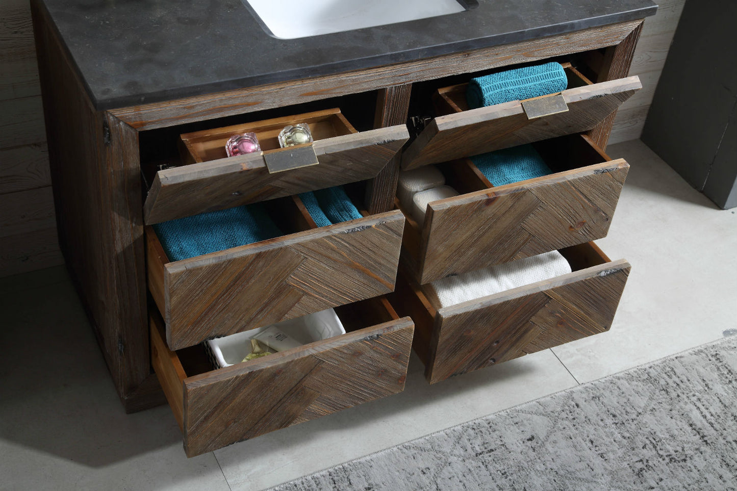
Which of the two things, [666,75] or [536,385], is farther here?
[666,75]

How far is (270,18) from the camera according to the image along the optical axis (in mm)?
1452

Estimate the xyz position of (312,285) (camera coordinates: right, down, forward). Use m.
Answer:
(-0.09, 0.06, 1.33)

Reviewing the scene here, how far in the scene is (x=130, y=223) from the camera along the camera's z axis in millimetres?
1281

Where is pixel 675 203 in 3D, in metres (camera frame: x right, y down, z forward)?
(0.83, -0.11, 2.23)

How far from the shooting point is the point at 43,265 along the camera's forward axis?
6.12 feet

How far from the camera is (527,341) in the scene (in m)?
1.57

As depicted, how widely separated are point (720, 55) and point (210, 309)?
1512mm

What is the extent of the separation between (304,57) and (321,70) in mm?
33

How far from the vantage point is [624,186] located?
2.27 m

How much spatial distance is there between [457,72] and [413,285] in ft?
1.36

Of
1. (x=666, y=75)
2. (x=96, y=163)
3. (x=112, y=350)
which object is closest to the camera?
(x=96, y=163)

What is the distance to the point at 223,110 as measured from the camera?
48.2 inches

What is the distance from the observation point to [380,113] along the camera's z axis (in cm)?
136

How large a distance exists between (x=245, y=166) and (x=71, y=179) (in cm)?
51

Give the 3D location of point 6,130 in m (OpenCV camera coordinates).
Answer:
(-0.71, -0.23, 1.62)

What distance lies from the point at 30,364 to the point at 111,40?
0.78 metres

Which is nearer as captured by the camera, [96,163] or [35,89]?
[96,163]

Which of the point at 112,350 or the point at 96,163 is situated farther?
the point at 112,350

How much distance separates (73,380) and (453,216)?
0.86 metres

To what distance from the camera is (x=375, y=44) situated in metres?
1.28

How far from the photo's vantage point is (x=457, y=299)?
1546mm

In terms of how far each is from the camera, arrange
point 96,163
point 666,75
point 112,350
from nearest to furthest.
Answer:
point 96,163
point 112,350
point 666,75
